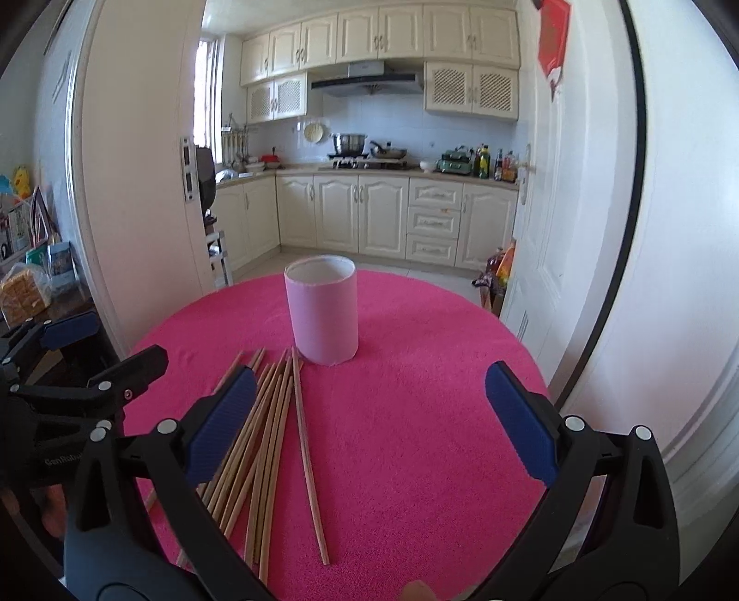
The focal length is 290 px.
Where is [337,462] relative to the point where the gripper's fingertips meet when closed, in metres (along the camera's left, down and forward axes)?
(0.031, 0.111, 0.076)

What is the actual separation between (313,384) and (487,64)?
223.2 centimetres

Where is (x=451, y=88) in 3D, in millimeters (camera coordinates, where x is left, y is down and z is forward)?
(-572, -1434, 1663)

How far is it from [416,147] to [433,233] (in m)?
0.780

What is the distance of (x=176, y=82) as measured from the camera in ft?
1.120

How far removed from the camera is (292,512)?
0.522ft

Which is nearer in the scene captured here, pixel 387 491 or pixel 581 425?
pixel 581 425

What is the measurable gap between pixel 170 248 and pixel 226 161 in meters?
2.237

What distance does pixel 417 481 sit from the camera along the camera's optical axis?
0.620 feet

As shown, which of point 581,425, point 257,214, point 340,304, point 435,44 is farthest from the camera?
point 257,214

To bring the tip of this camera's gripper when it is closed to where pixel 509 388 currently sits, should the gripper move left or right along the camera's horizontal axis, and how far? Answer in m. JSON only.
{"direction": "right", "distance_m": 0.047}

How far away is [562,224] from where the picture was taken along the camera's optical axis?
0.515 metres

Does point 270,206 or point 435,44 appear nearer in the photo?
point 435,44

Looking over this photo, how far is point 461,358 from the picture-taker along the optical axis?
32.7cm

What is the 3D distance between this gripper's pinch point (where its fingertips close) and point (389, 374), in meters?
0.188

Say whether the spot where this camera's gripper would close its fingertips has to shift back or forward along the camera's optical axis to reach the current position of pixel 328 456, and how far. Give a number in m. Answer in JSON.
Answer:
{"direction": "forward", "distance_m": 0.082}

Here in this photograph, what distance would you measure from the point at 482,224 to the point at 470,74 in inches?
44.71

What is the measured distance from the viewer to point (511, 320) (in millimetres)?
959

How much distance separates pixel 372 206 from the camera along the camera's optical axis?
80.99 inches

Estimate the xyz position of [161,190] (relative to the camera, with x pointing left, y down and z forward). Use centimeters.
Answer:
(38.9, -17.7, 39.9)

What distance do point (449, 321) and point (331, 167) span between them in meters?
2.087

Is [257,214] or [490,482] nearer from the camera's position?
[490,482]

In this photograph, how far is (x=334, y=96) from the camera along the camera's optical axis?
6.906ft

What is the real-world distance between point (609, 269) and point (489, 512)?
37.4 cm

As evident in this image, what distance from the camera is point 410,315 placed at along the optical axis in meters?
0.413

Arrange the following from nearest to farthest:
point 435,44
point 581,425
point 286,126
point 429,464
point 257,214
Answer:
point 581,425
point 429,464
point 435,44
point 257,214
point 286,126

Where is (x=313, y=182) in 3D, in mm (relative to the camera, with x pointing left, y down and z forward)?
(463, -811, 2101)
